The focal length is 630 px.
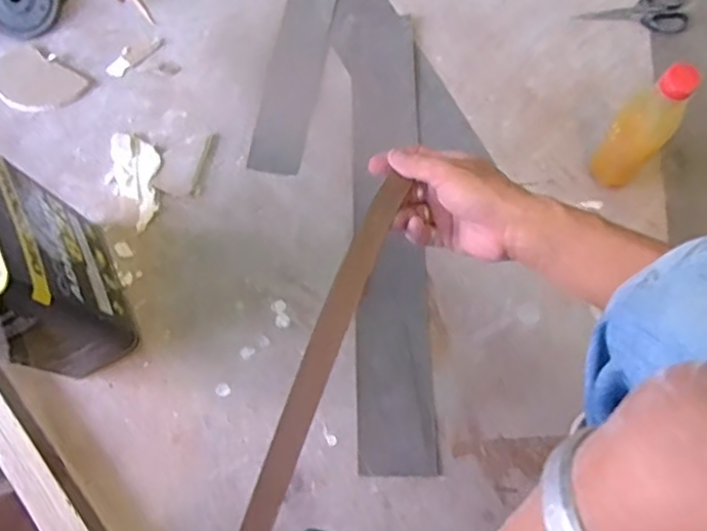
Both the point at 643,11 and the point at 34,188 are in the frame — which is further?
the point at 643,11

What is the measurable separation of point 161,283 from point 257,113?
0.784 feet

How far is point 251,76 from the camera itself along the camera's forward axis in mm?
783

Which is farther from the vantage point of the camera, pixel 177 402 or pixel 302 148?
pixel 302 148

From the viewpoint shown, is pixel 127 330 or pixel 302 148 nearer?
pixel 127 330

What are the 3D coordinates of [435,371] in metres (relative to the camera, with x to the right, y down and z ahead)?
(0.085, 0.109, 0.658)

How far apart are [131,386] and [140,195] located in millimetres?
220

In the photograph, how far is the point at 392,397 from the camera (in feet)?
2.127

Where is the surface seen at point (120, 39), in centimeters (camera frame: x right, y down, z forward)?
(-30.3, -29.4, 80.6)

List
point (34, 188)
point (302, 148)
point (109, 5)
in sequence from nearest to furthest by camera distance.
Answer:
point (34, 188) → point (302, 148) → point (109, 5)

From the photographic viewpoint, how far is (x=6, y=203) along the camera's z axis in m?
0.505

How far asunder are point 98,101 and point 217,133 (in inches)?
6.47

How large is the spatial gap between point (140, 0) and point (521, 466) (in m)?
0.737

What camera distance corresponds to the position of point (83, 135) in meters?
0.769

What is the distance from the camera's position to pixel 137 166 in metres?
0.735

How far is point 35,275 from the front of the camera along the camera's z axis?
49.0 centimetres

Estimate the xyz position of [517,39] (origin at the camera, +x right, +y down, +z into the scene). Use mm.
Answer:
(203, -280, 784)

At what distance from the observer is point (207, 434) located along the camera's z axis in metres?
0.646

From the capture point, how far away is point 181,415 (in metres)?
0.653

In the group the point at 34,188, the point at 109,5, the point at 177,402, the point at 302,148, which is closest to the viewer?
the point at 34,188

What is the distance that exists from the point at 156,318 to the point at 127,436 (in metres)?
0.125

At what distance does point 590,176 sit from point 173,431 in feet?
1.737

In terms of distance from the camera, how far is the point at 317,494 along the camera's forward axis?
2.044ft
